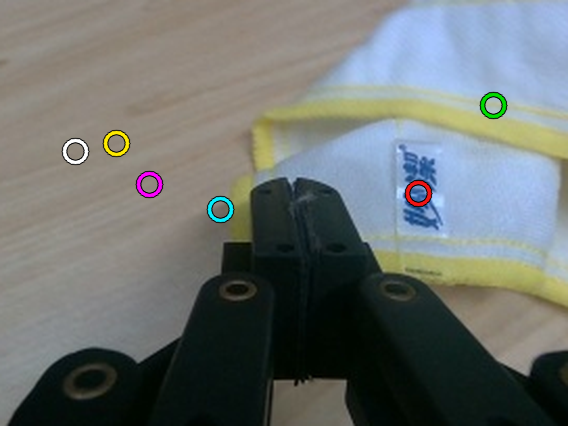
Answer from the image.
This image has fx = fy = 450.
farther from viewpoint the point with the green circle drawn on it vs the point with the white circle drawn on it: the point with the white circle drawn on it
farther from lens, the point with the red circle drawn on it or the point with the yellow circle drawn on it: the point with the yellow circle drawn on it
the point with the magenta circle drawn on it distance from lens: 0.153 m
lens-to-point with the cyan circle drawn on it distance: 0.150 m
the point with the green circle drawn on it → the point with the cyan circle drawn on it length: 0.087 m
